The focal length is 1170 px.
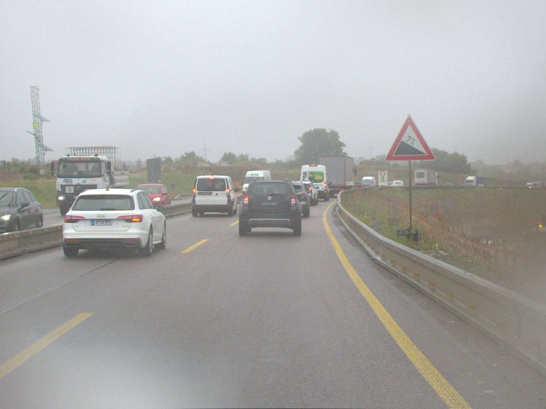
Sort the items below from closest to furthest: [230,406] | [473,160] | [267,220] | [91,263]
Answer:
[230,406] → [91,263] → [473,160] → [267,220]

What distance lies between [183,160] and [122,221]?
1663 mm

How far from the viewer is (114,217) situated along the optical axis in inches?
893

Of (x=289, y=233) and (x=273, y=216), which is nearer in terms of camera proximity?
(x=289, y=233)

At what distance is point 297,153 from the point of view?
2706cm

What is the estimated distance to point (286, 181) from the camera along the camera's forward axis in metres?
27.1

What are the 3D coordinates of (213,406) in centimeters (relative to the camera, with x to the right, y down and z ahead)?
(-41, 137, 800)

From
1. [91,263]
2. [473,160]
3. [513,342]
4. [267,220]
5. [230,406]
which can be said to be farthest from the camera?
[267,220]

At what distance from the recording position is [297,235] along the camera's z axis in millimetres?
32699

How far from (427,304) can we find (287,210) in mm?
18243

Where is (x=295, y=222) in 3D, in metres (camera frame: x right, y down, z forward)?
(0.64, 0.50, 32.69)

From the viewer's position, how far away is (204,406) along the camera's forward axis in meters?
7.97

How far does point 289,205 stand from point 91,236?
10.7m

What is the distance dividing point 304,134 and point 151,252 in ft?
19.3

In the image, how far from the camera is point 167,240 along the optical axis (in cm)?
2286

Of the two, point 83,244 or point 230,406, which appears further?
point 83,244

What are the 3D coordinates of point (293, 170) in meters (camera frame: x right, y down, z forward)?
(0.47, -0.79, 27.14)

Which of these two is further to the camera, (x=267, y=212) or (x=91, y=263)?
(x=267, y=212)

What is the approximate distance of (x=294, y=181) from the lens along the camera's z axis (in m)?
27.1

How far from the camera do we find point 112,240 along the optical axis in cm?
2270

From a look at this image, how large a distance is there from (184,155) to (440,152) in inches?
272

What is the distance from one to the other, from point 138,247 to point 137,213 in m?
0.67

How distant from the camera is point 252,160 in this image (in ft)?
107
